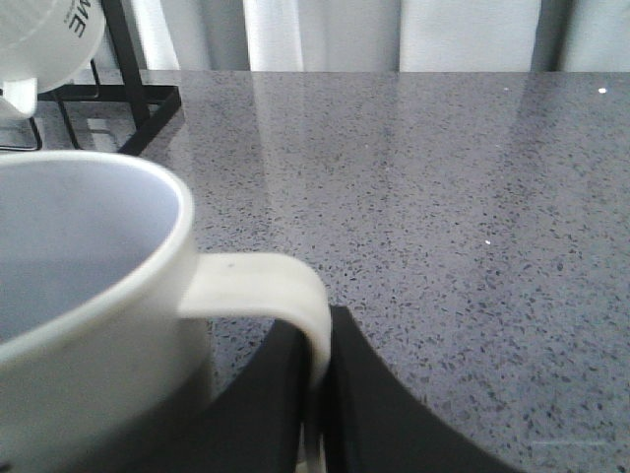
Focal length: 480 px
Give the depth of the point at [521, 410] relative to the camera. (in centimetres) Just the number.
16.4

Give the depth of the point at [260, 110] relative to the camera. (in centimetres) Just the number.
37.5

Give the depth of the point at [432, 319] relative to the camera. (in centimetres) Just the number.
19.8

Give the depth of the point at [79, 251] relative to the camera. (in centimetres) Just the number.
11.8

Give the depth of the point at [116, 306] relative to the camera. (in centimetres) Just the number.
6.9

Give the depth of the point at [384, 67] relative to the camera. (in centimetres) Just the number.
45.1

